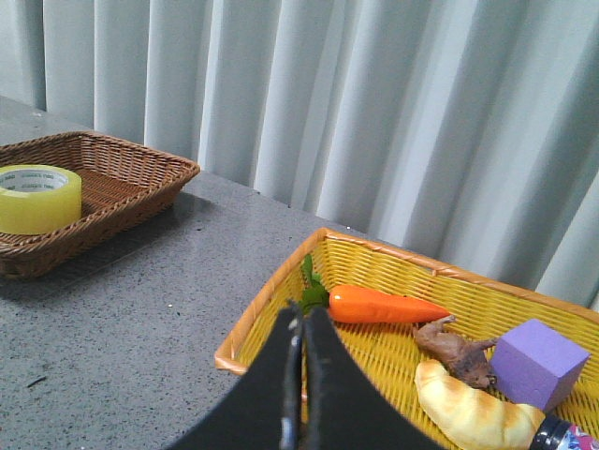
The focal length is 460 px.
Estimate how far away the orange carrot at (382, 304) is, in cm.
53.7
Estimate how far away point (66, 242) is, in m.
0.496
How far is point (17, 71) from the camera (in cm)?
102.9
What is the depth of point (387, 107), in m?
0.715
